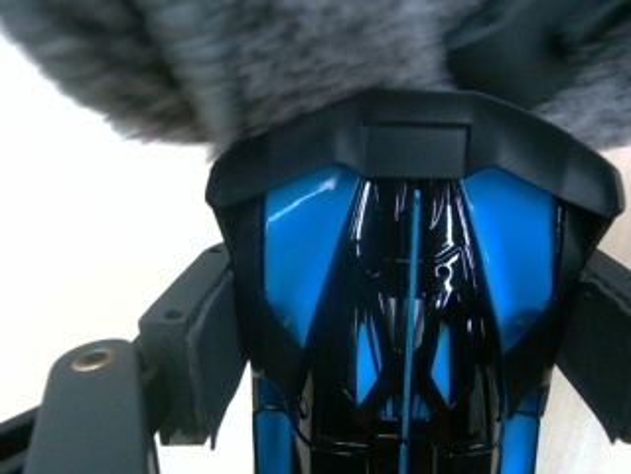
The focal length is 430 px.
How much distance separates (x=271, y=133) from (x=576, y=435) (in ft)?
0.616

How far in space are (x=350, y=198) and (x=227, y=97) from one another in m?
0.026

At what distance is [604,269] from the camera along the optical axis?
0.073 m

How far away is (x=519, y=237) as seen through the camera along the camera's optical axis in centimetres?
7.0

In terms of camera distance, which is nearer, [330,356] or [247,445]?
[330,356]

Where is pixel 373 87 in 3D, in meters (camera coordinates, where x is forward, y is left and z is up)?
(0.067, -0.009, 0.023)

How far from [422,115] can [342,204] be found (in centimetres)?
2.0

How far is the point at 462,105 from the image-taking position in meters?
0.063

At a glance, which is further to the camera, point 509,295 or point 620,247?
point 620,247

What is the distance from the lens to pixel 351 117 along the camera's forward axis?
0.065 meters

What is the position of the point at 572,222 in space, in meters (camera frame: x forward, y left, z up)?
(0.069, -0.044, 0.003)

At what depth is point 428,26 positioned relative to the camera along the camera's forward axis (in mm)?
68

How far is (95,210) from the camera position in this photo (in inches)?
9.34

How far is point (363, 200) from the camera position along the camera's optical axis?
7.3 centimetres

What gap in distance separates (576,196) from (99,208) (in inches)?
9.17

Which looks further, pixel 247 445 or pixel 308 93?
pixel 247 445

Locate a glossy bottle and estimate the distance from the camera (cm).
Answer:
[411, 297], 7.5 cm

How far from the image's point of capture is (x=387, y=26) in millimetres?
67
